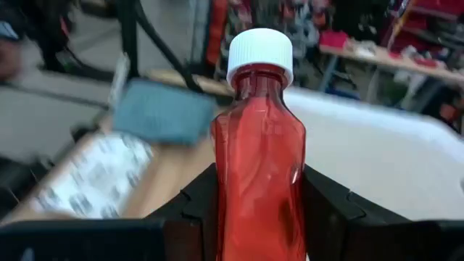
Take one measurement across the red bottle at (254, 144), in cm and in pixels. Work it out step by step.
Physical size ≈ 3.5 cm
Opposite edges: (214, 145), (305, 144)
Apparent size = √((305 − 214)² + (145 − 144)²) = 91 px
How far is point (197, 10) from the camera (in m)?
2.130
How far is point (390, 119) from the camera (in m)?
0.408
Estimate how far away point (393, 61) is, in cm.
200.8
